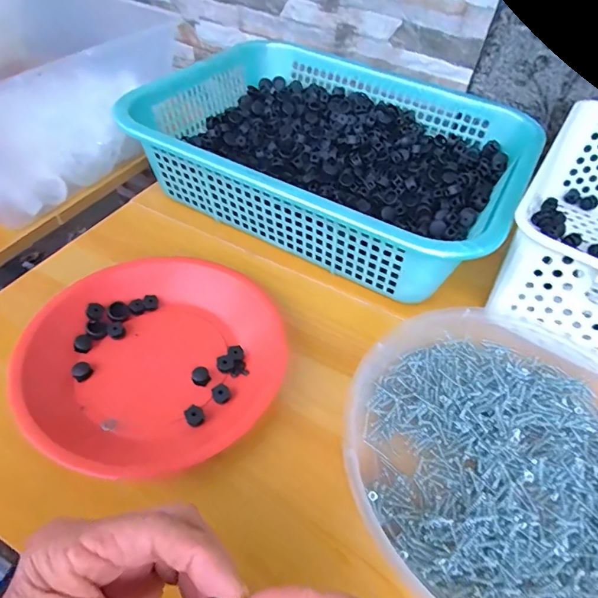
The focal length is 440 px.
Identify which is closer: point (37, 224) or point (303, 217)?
point (303, 217)

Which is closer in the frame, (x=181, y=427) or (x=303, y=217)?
(x=181, y=427)

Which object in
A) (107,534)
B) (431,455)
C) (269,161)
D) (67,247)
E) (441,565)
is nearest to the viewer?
(107,534)

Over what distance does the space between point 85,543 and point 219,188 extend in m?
0.321

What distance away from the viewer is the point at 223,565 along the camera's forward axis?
180 mm

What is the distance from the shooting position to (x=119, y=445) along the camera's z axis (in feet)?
0.982

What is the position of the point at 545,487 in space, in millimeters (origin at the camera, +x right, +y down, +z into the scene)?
(169, 129, 301)

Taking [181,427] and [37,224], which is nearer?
[181,427]

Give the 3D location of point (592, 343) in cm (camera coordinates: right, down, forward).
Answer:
(23.5, 3.6, 35.1)

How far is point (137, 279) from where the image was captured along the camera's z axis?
38.2 centimetres

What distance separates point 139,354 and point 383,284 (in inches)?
8.66

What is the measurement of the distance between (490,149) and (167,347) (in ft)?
1.359

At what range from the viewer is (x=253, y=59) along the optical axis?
22.63 inches

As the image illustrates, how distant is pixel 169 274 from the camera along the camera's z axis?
38.5cm

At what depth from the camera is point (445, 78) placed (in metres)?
0.568

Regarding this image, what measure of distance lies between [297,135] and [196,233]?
178mm

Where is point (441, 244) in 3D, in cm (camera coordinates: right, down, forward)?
(10.7, -4.1, 33.0)

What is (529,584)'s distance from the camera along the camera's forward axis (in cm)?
26.1

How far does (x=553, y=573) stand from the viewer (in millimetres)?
263

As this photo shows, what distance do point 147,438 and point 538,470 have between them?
27.5cm

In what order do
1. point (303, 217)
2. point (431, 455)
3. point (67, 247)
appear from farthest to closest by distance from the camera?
1. point (67, 247)
2. point (303, 217)
3. point (431, 455)

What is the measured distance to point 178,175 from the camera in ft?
1.462

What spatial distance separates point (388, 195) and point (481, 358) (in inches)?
7.96
